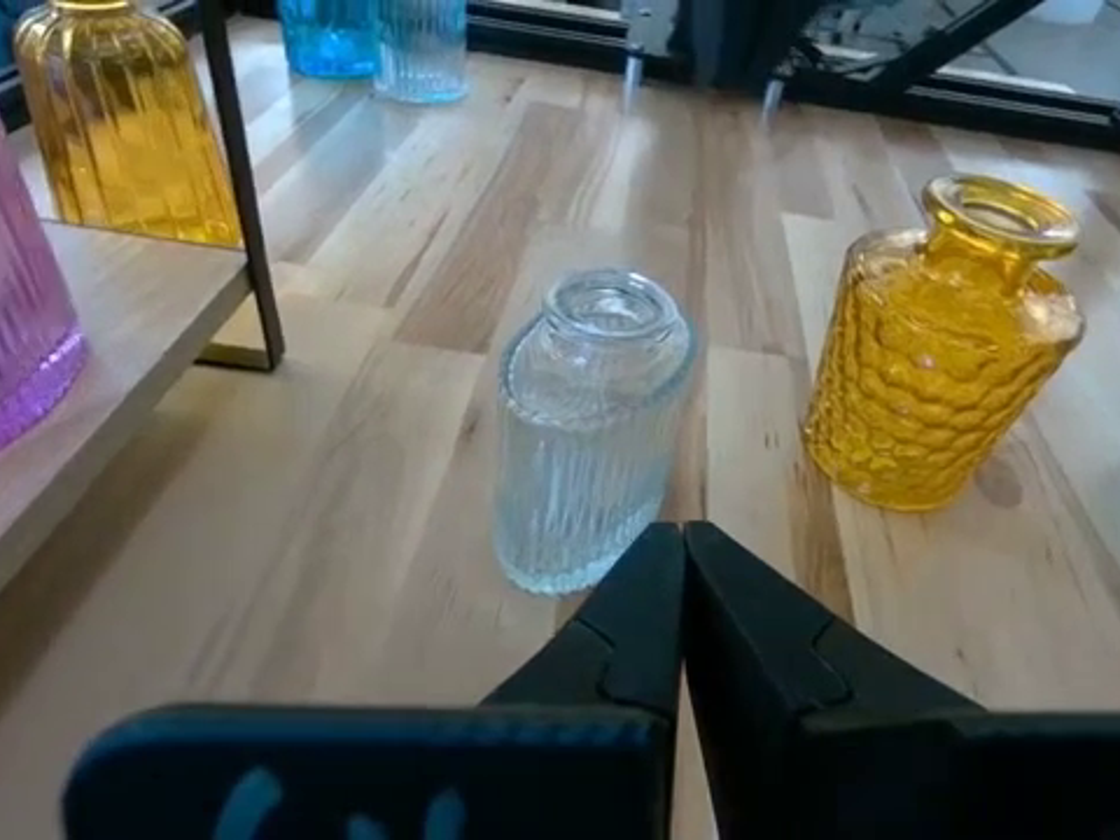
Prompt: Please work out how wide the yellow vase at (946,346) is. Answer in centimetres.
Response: roughly 7.0 centimetres

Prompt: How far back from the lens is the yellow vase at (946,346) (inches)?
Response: 8.5 inches from the camera.

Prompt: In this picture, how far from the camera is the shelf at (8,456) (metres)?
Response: I'd estimate 0.176 metres.

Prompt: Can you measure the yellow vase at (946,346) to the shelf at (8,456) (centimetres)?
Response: It comes to 24.2 centimetres.

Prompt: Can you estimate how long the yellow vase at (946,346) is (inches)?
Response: My estimate is 4.3 inches.

